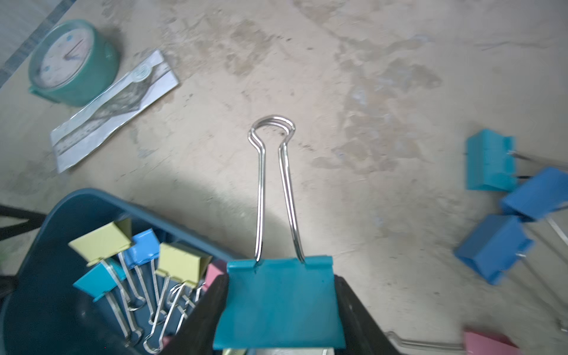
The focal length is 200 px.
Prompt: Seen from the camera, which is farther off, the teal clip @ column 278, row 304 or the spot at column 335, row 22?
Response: The spot at column 335, row 22.

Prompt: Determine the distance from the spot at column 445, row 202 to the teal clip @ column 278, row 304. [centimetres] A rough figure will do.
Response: Best guess: 21cm.

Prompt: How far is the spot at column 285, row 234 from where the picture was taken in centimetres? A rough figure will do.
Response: I'd estimate 22cm.

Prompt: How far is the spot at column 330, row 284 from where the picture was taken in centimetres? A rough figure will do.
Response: That's 8cm.

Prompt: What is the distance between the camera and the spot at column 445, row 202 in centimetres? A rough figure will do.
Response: Around 20cm.

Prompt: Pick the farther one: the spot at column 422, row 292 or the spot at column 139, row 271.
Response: The spot at column 139, row 271 is further away.

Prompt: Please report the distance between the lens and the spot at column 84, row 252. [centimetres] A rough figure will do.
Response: About 22cm from the camera.

